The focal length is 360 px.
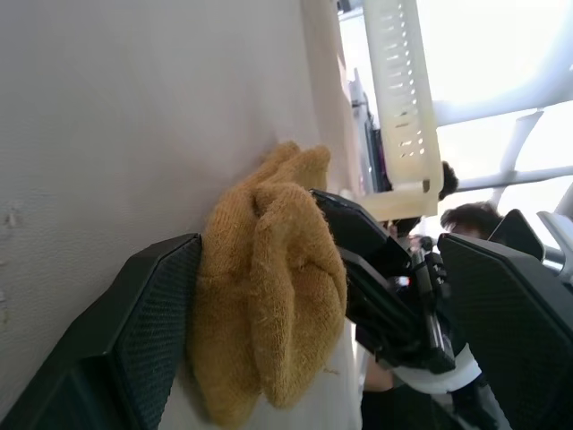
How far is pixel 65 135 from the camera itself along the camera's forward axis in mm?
72

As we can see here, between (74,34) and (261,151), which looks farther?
(261,151)

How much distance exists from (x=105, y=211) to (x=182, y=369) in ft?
0.145

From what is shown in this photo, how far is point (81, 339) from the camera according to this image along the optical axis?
0.196 ft

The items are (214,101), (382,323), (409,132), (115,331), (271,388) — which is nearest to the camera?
(115,331)

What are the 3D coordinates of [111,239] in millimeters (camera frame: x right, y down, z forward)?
(-38, 5, 77)

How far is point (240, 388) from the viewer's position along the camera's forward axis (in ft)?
0.307

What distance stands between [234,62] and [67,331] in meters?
0.125

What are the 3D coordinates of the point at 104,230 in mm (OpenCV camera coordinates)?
(-39, 3, 76)

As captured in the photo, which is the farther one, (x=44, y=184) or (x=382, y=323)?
(x=382, y=323)

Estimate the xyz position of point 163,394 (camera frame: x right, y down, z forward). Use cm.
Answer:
(-2.5, 3.7, 7.2)

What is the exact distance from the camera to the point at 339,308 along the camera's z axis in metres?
0.109

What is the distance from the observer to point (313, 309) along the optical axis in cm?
10.4

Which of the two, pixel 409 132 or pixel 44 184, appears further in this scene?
pixel 409 132

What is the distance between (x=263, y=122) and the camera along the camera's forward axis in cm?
17.0

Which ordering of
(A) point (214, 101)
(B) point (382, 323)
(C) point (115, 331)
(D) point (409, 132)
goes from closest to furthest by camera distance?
(C) point (115, 331)
(A) point (214, 101)
(B) point (382, 323)
(D) point (409, 132)

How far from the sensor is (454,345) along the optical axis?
0.549ft

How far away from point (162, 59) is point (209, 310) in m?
0.075

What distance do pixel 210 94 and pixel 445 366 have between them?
0.510 feet

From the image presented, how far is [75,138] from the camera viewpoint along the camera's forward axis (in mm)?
74

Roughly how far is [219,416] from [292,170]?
0.098 metres

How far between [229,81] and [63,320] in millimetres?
110

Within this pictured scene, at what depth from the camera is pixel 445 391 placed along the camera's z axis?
7.11 inches
